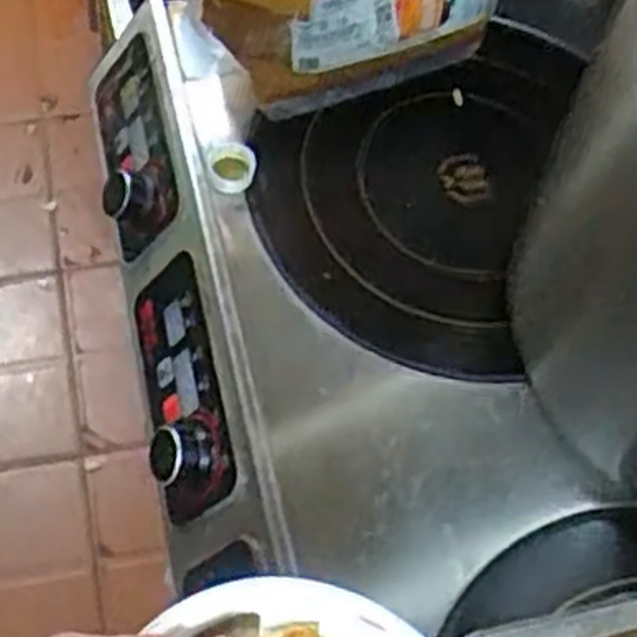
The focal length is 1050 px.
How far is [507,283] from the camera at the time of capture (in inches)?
25.52

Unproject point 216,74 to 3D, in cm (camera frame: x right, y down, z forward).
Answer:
(-7.0, -16.9, 71.6)

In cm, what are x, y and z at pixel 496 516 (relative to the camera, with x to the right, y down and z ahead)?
(9.6, 10.6, 59.7)

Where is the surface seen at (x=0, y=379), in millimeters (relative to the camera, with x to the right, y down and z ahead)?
(-476, 92, 1552)

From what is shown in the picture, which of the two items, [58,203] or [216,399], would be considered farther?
[58,203]

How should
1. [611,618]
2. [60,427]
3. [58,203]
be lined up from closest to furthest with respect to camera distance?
[611,618] → [60,427] → [58,203]

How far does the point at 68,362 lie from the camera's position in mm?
1577

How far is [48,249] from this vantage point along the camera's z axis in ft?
5.392

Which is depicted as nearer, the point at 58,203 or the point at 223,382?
the point at 223,382

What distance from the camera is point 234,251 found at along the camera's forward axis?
63.0cm

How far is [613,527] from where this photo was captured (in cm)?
60.7

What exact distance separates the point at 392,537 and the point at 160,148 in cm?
29.1

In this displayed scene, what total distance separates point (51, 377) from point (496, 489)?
3.534ft

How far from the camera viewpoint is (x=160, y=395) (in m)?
0.662

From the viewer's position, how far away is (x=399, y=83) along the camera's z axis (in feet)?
2.330

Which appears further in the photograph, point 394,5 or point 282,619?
point 394,5

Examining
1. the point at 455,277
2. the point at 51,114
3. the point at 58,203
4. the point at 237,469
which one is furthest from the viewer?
the point at 51,114

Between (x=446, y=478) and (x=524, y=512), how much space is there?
44 mm

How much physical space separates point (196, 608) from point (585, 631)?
5.86 inches

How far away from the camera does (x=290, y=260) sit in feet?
2.160

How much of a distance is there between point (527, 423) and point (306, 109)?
249 millimetres

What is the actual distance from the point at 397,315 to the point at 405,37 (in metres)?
0.176

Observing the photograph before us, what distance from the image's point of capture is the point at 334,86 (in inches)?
26.92
